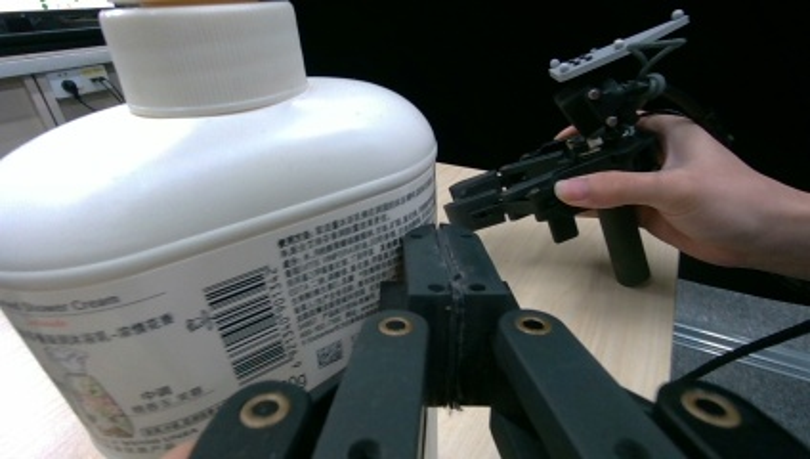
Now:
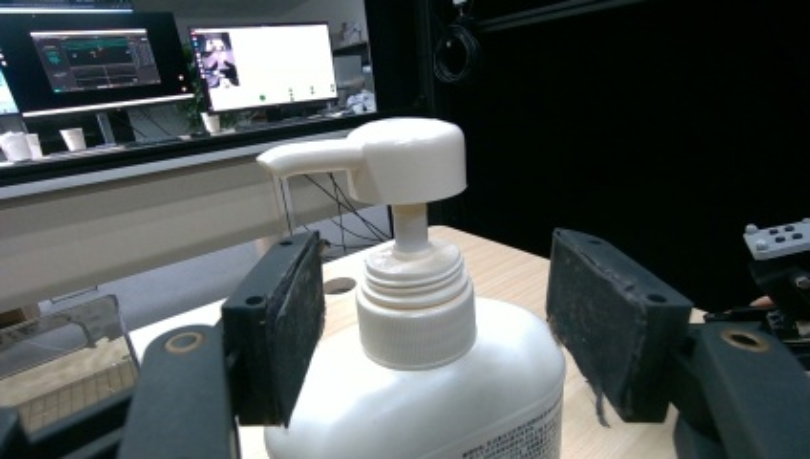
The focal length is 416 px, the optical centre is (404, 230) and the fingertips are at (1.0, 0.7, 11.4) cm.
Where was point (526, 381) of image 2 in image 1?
[372, 145]
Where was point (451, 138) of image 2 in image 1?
out of view
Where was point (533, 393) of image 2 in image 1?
[385, 162]
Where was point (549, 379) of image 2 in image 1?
[408, 149]
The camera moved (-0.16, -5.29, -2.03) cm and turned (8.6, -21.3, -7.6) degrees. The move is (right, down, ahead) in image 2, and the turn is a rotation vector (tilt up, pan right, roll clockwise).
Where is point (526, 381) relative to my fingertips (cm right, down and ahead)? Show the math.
Same point in image 1: (372, 145)
Lens distortion: small
Corrected for the turn = (372, 145) rotated by (-8.6, 21.3, 7.6) degrees = (537, 214)
Parallax in y = 214 - 381 = -167 px
Pixels from centre = 214 - 230 = -16 px
Depth = (focal length * move down - pixels from centre * move ahead) / parallax = (416 * (-5.29) - (-16) * (-2.03)) / (-167) = (-2200.64 - 32.48) / (-167) = -2233.12 / (-167) = 13.4 cm
Right of the camera = (x - centre x) * depth / focal length = (526 - 404) * 13.4 / 416 = 3.9 cm
Down from the camera = (y - centre y) * depth / focal length = (381 - 230) * 13.4 / 416 = 4.9 cm
From the fingertips = (right, down, depth) - fingertips = (3.9, 4.9, 13.4) - (1.0, 0.7, 11.4) = (2.9, 4.2, 2.0) cm
Between the fingers? no
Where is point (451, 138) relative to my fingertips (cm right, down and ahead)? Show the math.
Same point in image 1: out of view, so can't triangulate
Depth by eye ~ 10.7 cm
Right of the camera = (x - centre x) * depth / focal length = (451 - 404) * 10.7 / 416 = 1.2 cm
Down from the camera = (y - centre y) * depth / focal length = (138 - 230) * 10.7 / 416 = -2.4 cm
From the fingertips = (right, down, depth) - fingertips = (1.2, -2.4, 10.7) - (1.0, 0.7, 11.4) = (0.2, -3.1, -0.7) cm
Between the fingers? no
